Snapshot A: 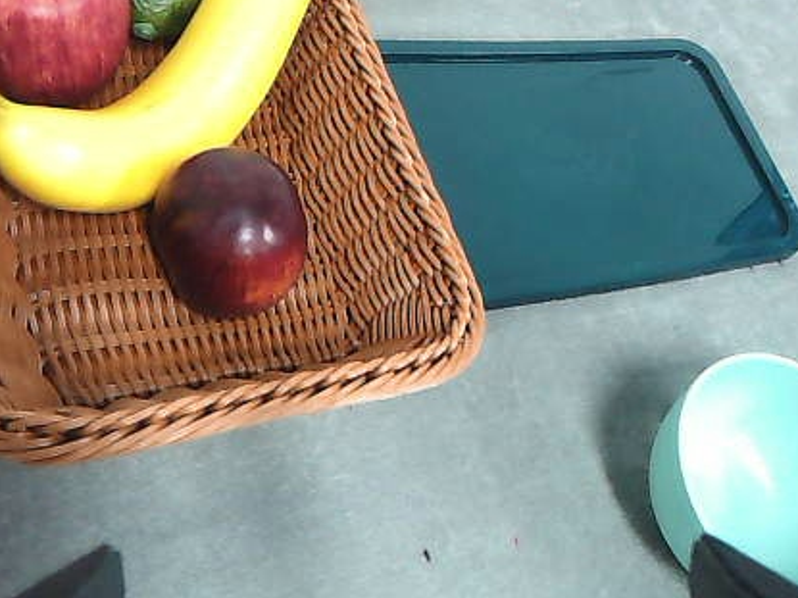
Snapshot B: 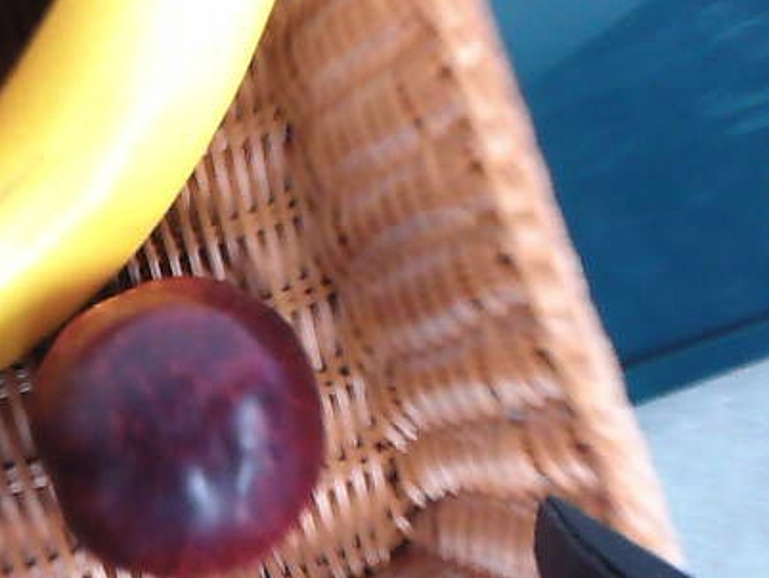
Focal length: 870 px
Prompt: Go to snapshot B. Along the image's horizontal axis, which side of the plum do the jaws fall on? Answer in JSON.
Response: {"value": "right"}

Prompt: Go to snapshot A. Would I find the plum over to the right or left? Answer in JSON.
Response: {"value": "left"}

